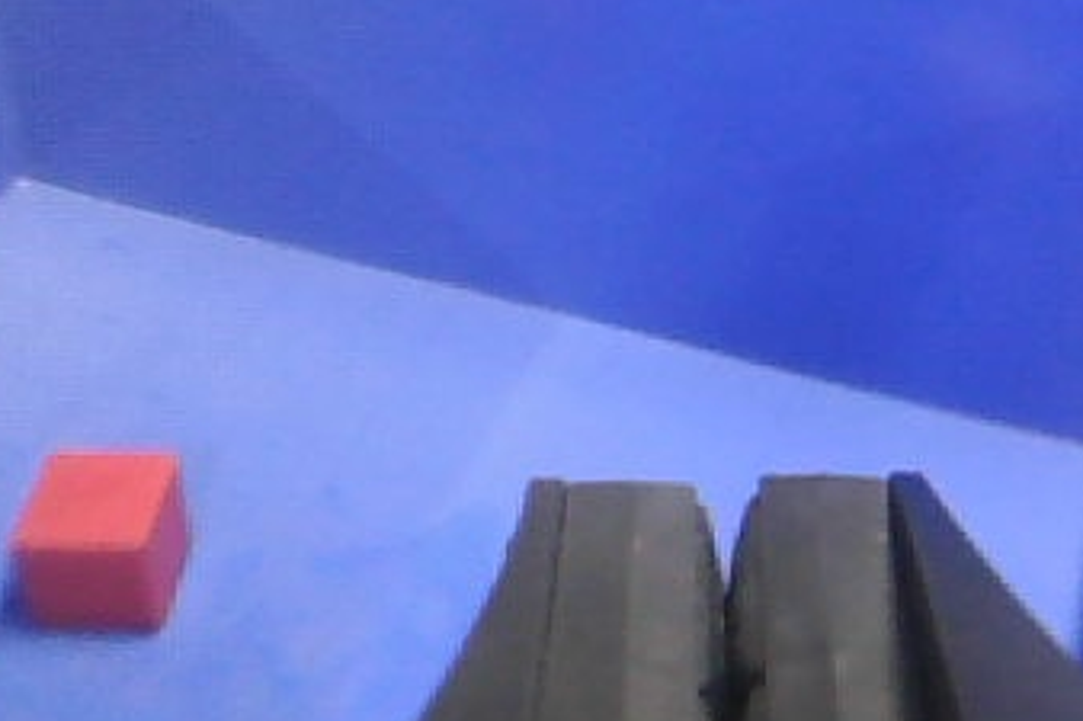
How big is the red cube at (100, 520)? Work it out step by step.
Real size ~ 4.8 cm
Opposite edges: (100, 453), (100, 629)
Size in the image = 629 - 453 = 176 px
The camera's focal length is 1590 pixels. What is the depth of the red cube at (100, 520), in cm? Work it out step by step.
Distance from the camera = focal length * real size / size in the image = 1590 * 4.8 / 176 = 43.4 cm
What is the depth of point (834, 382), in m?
0.535
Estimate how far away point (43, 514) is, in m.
0.426
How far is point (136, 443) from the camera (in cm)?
49.9
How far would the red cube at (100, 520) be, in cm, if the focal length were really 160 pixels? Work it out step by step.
Distance from the camera = focal length * real size / size in the image = 160 * 4.8 / 176 = 4.4 cm
